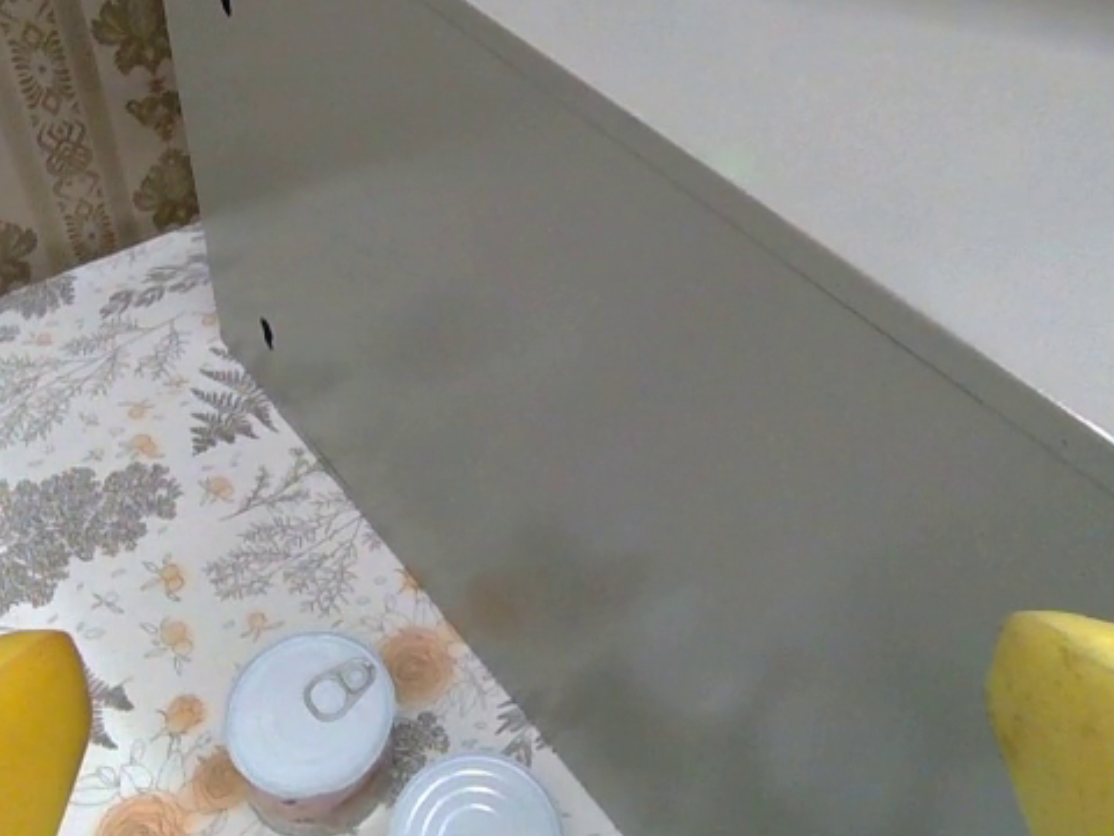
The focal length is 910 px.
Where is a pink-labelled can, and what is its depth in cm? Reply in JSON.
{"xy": [312, 707], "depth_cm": 39.9}
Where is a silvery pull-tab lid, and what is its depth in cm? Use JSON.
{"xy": [476, 827], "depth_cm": 37.3}
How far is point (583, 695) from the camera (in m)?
0.393
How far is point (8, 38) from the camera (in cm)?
55.1
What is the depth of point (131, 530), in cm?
51.6
